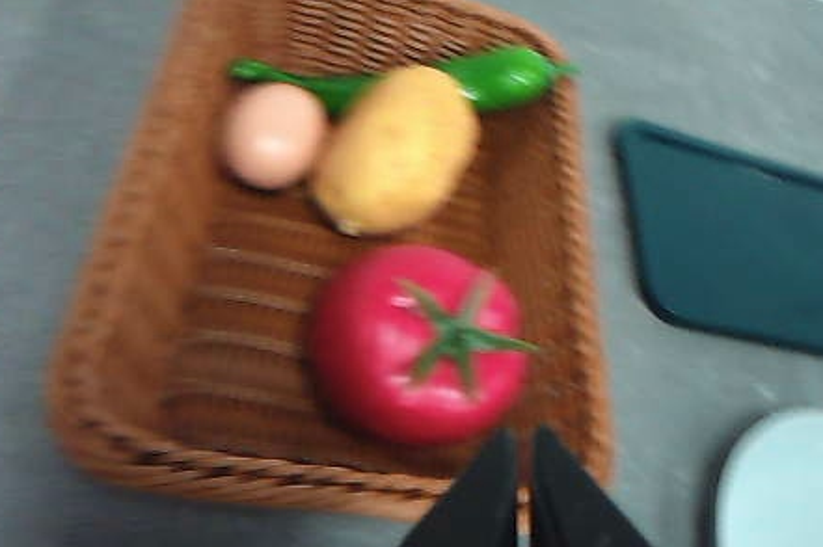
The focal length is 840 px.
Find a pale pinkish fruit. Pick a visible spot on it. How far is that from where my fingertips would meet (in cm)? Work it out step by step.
Where the fingertips would meet: pixel (531, 453), depth ≈ 12.3 cm
Pale pinkish fruit: pixel (274, 131), depth ≈ 37.1 cm
Forward = object depth - fingertip depth = 37.1 - 12.3 = 24.8 cm
Right of the fingertips ≈ -11.0 cm
Down from the fingertips ≈ -8.2 cm
Total distance = sqrt(forward^2 + right^2 + down^2) = sqrt(24.8^2 + (-11.0)^2 + (-8.2)^2) = 28.3 cm
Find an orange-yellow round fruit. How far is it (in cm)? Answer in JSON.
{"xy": [393, 151], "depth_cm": 36.4}
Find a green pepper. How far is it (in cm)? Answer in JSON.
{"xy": [475, 77], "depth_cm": 44.0}
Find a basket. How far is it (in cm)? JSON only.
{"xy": [120, 285], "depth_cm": 28.4}
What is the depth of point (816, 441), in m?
0.458
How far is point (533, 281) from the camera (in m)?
0.394
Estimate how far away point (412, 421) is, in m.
0.303
